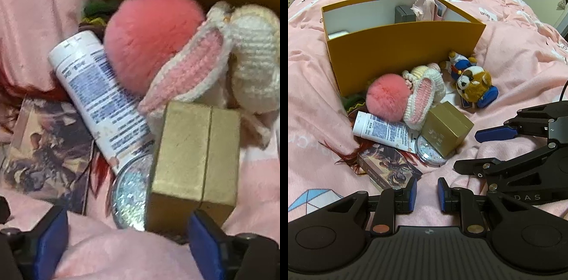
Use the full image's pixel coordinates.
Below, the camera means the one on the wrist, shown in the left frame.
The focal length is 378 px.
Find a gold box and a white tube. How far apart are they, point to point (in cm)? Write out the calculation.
Gold box: pixel (195, 162), depth: about 19.0 cm
White tube: pixel (99, 97), depth: about 27.5 cm
Gap in the image plane: about 6.8 cm
Depth gap = 27.5 - 19.0 = 8.5 cm
Distance = sqrt(gap in the image plane^2 + depth gap^2) = sqrt(6.8^2 + 8.5^2) = 10.9 cm
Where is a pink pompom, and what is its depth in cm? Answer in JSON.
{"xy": [155, 27], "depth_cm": 24.6}
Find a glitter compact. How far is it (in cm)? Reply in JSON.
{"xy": [129, 192], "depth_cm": 24.7}
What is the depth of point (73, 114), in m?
0.285
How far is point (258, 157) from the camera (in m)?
0.249
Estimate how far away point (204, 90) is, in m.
0.220
